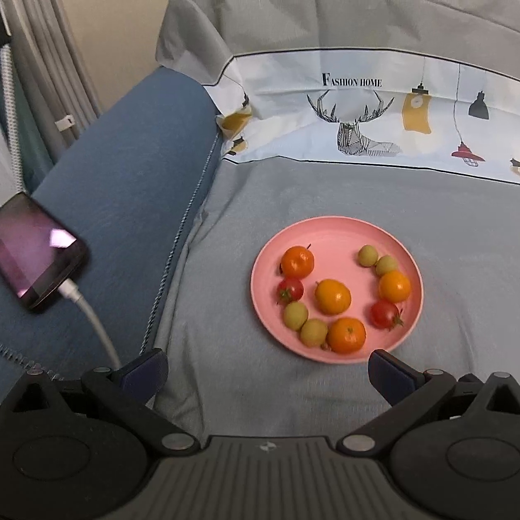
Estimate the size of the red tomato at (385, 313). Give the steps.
Real span ≈ 3.3 cm
Edges: (383, 299), (388, 329)
Apparent span = √((388 − 383)² + (329 − 299)²) = 30 px
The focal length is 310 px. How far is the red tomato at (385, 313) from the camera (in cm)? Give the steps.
Depth = focal length × real span / apparent span = 310 × 3.3 / 30 = 34.1 cm
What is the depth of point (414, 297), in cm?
32.8
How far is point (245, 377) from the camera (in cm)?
30.7
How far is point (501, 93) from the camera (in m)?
0.47
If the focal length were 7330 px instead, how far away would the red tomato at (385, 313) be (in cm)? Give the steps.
Depth = focal length × real span / apparent span = 7330 × 3.3 / 30 = 806.3 cm
